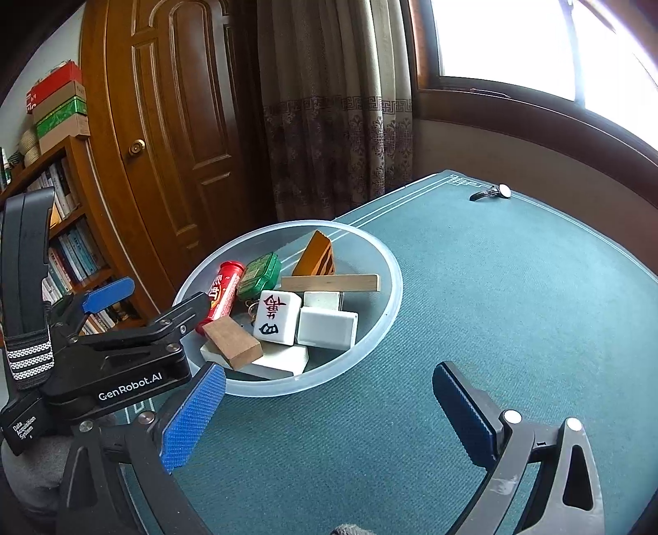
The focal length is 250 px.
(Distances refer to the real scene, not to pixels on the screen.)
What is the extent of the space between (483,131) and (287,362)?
796 millimetres

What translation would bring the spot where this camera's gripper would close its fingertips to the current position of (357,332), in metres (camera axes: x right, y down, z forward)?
(0.022, 0.000, 0.084)

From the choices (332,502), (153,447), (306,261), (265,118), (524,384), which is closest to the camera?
(153,447)

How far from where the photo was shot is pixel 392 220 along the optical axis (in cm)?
36.0

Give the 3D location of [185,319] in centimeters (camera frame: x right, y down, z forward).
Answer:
(-8.5, 1.8, 13.1)

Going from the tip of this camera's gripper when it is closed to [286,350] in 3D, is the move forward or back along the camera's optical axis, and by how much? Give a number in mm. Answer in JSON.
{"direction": "forward", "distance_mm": 60}

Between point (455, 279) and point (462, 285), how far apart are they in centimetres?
1.2

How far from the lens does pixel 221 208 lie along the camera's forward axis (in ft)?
3.453

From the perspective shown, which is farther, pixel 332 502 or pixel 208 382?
pixel 332 502

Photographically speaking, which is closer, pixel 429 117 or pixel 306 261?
pixel 306 261

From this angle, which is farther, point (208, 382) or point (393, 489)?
point (393, 489)

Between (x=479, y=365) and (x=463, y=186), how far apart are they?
439 mm

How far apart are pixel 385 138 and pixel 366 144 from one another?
0.230 feet

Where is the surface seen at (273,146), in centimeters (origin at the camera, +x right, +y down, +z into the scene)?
(-23.5, -58.1, 89.5)

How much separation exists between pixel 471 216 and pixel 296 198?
2.611 feet

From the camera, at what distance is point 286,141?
850 millimetres

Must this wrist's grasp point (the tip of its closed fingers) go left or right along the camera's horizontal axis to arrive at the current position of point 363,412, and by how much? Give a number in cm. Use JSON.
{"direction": "right", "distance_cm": 2.2}

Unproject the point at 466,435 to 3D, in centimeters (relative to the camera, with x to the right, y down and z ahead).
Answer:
(4.9, 5.3, 7.1)

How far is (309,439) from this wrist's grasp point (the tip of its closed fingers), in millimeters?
71

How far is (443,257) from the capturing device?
28.1 centimetres

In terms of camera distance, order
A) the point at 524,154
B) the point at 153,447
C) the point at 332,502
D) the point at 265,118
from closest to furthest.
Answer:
the point at 153,447
the point at 332,502
the point at 524,154
the point at 265,118

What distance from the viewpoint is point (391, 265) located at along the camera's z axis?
224mm

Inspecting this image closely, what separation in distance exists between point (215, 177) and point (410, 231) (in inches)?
38.71

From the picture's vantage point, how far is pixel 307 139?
82.4cm

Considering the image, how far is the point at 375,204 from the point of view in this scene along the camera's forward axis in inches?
16.14

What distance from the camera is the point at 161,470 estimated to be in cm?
4.2

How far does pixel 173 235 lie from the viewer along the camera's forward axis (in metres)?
0.950
